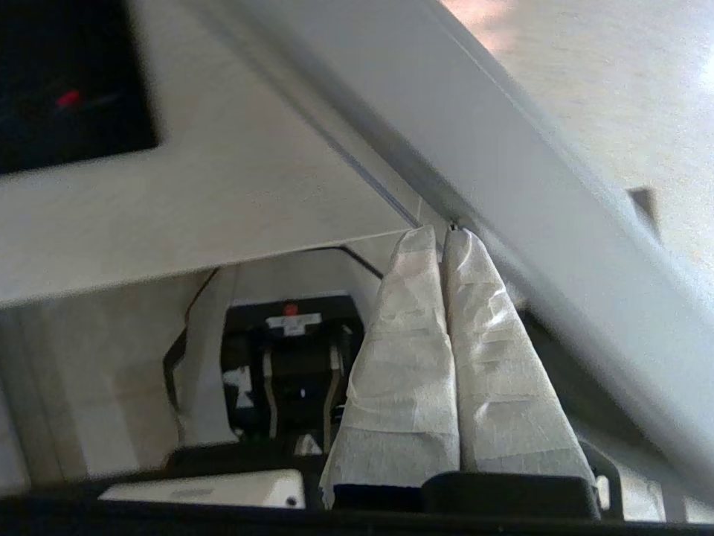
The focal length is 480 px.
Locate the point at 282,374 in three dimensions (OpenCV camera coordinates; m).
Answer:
(-0.163, 0.232, 1.065)

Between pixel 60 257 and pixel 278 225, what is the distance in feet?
0.572

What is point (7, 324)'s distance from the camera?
1.296 meters

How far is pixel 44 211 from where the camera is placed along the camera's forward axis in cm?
39.1

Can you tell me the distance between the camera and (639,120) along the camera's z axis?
38.3 cm

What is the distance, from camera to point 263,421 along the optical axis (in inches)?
42.27

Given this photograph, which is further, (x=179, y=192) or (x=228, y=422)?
(x=228, y=422)

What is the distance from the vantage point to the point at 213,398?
105.8 centimetres

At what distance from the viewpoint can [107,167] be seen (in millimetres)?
386

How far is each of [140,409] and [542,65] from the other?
1.320m

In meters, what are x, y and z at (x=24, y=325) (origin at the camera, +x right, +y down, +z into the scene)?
(-0.863, 0.150, 1.296)

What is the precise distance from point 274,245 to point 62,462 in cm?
135.4

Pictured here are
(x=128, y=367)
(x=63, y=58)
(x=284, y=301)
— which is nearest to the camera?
(x=63, y=58)

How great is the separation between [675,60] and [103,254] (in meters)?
0.492

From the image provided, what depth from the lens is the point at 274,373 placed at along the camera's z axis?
41.97 inches

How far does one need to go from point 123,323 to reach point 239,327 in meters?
0.429

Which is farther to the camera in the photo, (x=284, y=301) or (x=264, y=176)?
(x=284, y=301)

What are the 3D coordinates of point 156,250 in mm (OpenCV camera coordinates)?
(-160, -14, 395)

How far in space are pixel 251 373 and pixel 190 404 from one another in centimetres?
14.6

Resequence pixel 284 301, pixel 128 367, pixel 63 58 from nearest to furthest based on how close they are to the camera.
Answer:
pixel 63 58
pixel 284 301
pixel 128 367

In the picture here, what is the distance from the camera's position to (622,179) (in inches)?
15.29

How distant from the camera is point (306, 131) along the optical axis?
38.2 cm
